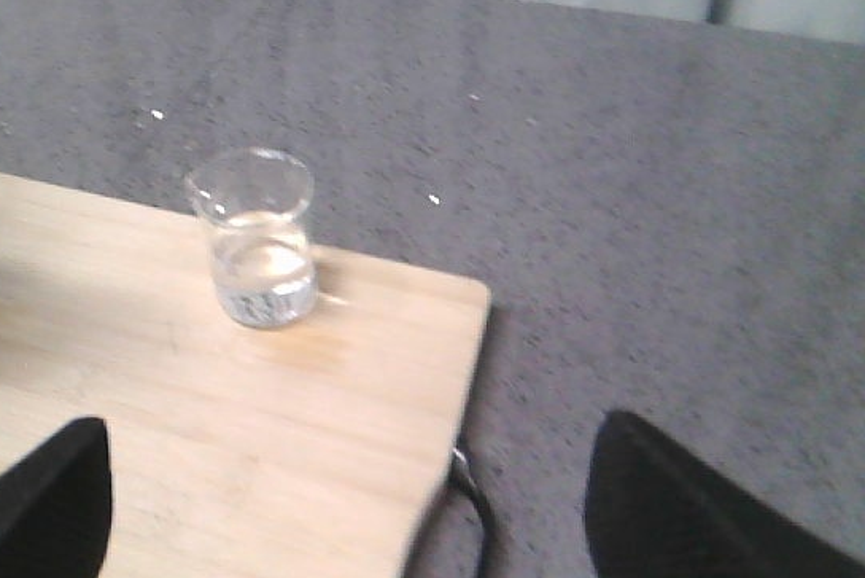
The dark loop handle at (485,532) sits 7 in from the gripper's fingertips.
